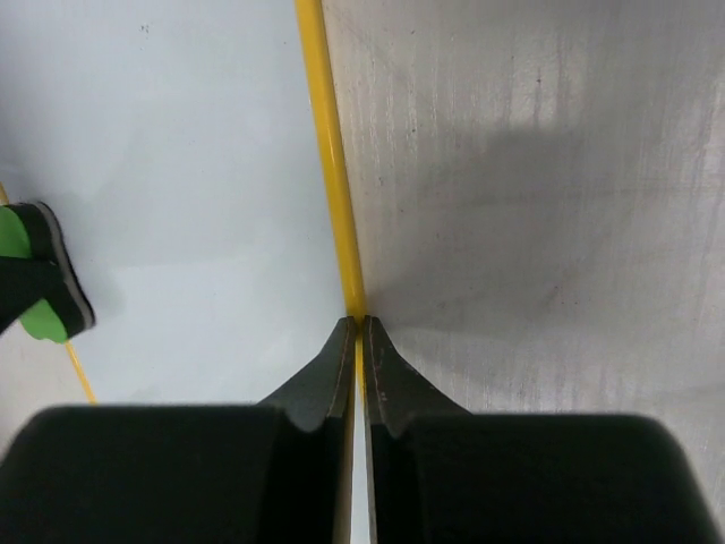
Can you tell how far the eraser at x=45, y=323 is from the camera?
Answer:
22.1 centimeters
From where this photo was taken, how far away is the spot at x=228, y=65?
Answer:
14.1 centimeters
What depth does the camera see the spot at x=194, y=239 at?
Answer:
18.0 centimeters
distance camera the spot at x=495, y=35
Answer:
10.4 centimeters
